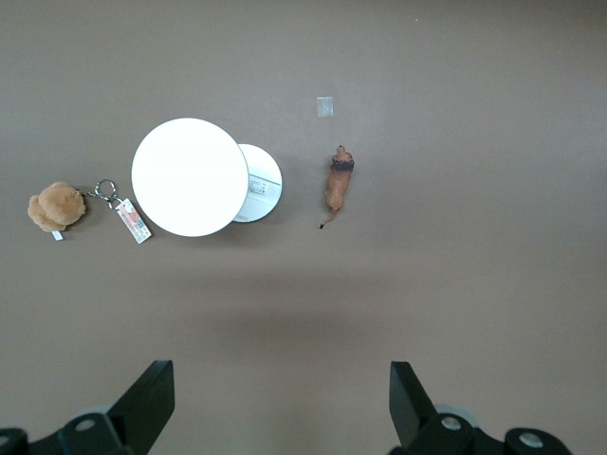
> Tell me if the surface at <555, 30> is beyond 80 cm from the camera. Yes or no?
no
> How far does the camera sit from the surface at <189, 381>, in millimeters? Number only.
621
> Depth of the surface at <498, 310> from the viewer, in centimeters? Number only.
62.5
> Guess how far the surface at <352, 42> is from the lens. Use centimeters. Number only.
56.4
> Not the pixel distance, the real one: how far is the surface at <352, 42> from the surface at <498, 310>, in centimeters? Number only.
50.3
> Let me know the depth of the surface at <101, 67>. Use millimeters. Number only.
555
